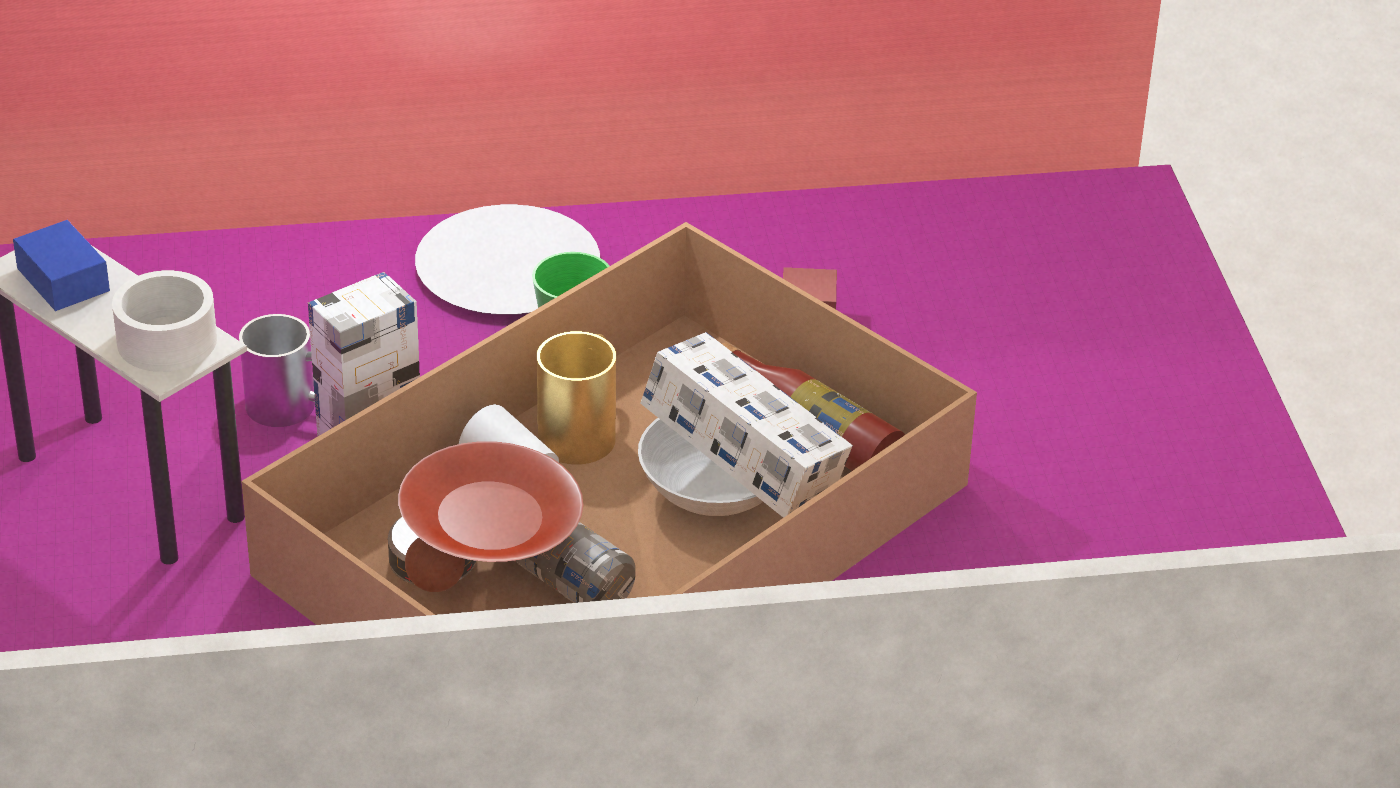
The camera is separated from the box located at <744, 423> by 2.93 m.
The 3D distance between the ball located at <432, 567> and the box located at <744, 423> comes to 0.33 m.
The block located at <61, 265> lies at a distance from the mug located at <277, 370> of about 0.27 m.
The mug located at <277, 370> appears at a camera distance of 3.07 m.
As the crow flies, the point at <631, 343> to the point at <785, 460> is 0.37 m.
